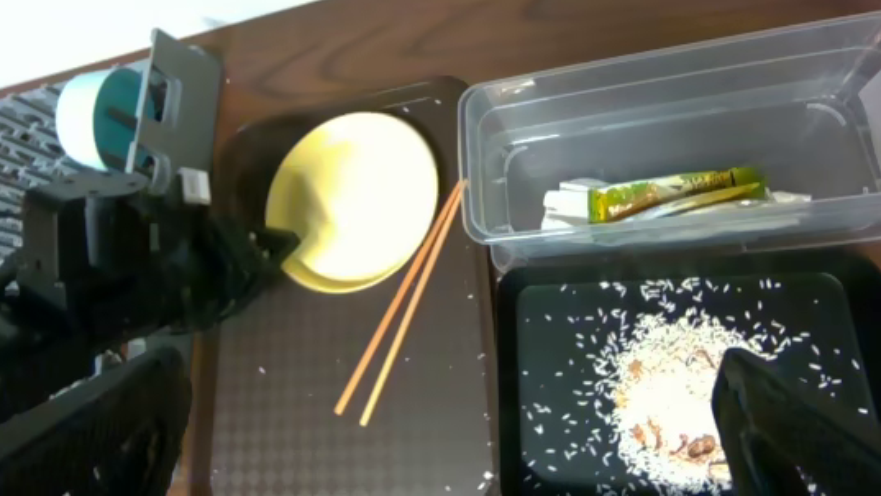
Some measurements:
Relative to the gripper, the black tray near [849, 322] is on the right.
Ignoring sideways offset, the wooden chopstick near [443, 217] is ahead of the fingertips along the approach axis by 38.2 centimeters.
Depth-wise, along the approach, the black tray near [849, 322] lies in front of the fingers by 24.0 centimeters.
